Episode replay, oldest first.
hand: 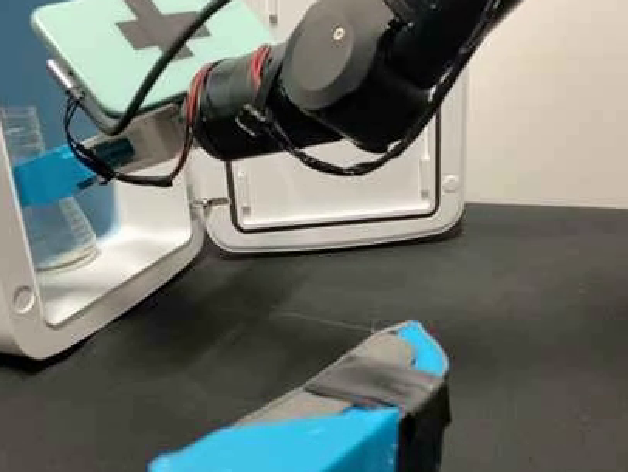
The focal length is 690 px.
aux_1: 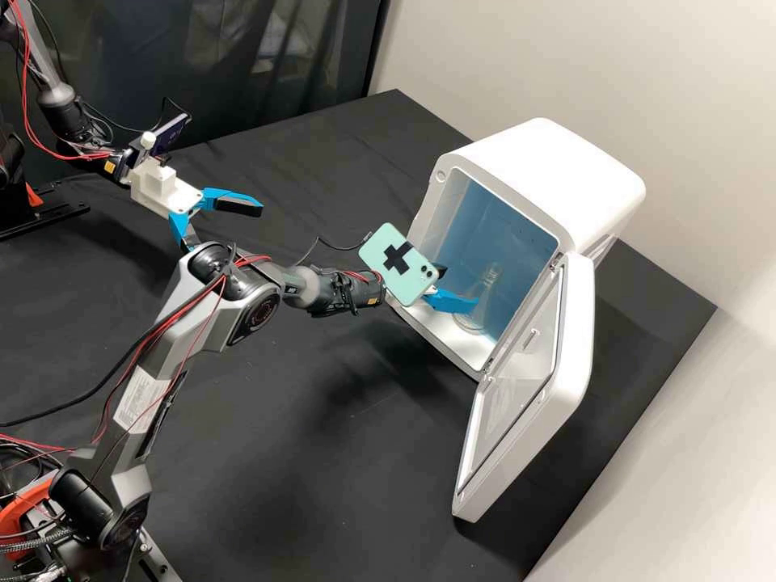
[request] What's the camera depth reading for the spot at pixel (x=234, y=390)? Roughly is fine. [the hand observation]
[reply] 404 millimeters
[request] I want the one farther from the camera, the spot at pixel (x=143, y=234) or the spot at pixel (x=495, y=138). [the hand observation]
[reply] the spot at pixel (x=495, y=138)
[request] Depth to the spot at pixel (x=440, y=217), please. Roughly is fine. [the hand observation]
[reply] 655 millimeters
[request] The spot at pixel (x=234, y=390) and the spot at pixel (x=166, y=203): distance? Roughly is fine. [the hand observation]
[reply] 262 millimeters
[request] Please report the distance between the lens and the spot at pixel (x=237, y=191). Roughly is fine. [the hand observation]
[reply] 644 millimeters
